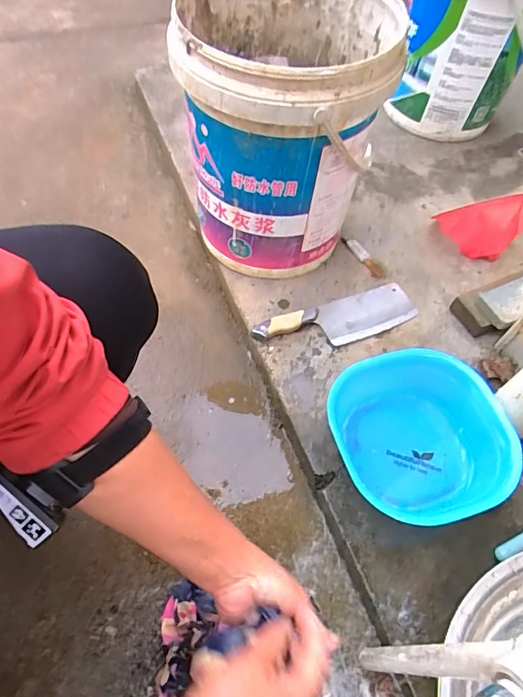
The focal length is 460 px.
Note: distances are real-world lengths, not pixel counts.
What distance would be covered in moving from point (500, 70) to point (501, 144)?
0.166 meters

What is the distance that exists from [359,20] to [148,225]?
1.634 feet

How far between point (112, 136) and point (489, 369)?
39.66 inches

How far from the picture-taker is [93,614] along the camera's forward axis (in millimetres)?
557

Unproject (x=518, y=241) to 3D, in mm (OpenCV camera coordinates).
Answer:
(499, -202, 932)

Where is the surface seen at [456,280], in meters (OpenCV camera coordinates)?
(0.355, -0.118, 0.864)

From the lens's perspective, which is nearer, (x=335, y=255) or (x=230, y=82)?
(x=230, y=82)

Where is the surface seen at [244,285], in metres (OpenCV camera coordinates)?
(-0.032, -0.108, 0.842)

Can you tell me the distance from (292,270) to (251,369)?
0.190m

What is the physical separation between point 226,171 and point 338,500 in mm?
498

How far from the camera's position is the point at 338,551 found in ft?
2.048

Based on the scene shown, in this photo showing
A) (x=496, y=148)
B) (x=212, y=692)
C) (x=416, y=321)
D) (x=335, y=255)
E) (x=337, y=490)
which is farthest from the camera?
(x=496, y=148)

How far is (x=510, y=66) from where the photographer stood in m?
0.992

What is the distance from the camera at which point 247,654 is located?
1.050 feet

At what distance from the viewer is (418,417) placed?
2.285 ft

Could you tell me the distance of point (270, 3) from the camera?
76.1 centimetres

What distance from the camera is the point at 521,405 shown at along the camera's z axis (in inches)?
24.49

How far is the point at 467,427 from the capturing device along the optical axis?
66.3cm

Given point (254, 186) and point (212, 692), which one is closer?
point (212, 692)

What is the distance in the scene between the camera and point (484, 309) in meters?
0.771

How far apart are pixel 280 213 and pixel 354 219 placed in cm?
28.3

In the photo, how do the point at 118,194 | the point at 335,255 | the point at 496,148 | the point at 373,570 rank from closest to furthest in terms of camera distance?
the point at 373,570 < the point at 335,255 < the point at 118,194 < the point at 496,148

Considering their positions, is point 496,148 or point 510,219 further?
point 496,148
